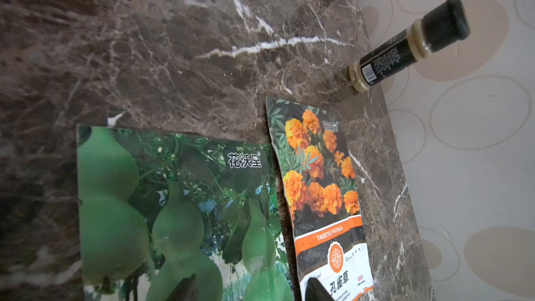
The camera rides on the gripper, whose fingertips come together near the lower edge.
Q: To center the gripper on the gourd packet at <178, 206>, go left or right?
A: left
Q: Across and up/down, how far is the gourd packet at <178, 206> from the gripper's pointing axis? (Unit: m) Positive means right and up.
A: [-0.036, 0.029]
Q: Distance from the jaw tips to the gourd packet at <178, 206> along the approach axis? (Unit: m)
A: 0.023
